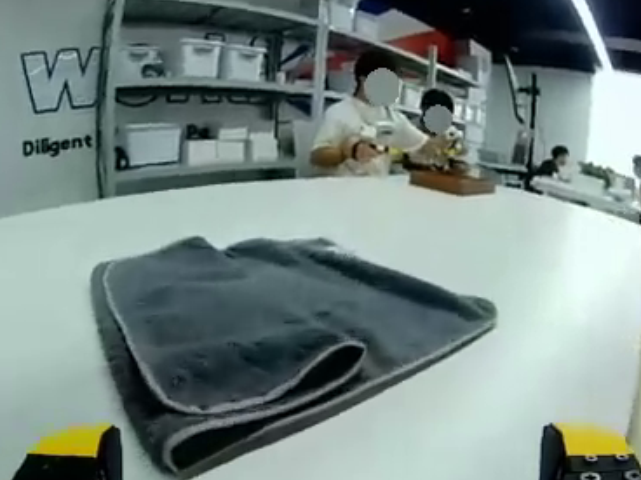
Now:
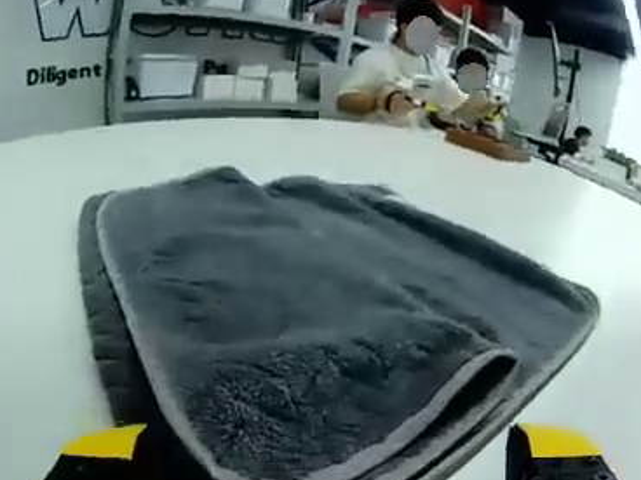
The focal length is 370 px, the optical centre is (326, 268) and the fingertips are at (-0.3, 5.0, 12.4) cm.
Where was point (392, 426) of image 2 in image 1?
[272, 387]
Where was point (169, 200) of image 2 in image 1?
[152, 265]
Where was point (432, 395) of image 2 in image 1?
[299, 370]
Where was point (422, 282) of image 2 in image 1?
[326, 307]
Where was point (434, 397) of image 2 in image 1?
[300, 372]
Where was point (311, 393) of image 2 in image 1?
[222, 366]
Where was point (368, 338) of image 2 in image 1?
[263, 339]
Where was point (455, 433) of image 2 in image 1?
[313, 395]
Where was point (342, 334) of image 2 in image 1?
[249, 338]
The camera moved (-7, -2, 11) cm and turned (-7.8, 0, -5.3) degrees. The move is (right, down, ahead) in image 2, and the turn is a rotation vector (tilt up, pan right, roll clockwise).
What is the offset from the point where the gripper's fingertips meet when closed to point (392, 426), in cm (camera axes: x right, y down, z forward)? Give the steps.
Match in image 1: (272, 387)
Lens distortion: too large to triangulate
Depth ≈ 13.2 cm
Right of the camera ≈ 2.6 cm
Down from the camera ≈ 6.1 cm
From the fingertips = (right, down, depth) - fingertips = (2.6, 6.1, 13.2) - (-0.3, 5.0, 12.4) = (2.9, 1.1, 0.8) cm
Would closing now pinch that exact spot? maybe
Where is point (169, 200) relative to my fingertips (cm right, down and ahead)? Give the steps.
Match in image 1: (152, 265)
Lens distortion: too large to triangulate
Depth ≈ 28.6 cm
Right of the camera ≈ -13.1 cm
Down from the camera ≈ -5.7 cm
From the fingertips = (right, down, depth) - fingertips = (-13.1, -5.7, 28.6) - (-0.3, 5.0, 12.4) = (-12.8, -10.7, 16.2) cm
Would closing now pinch that exact spot? no
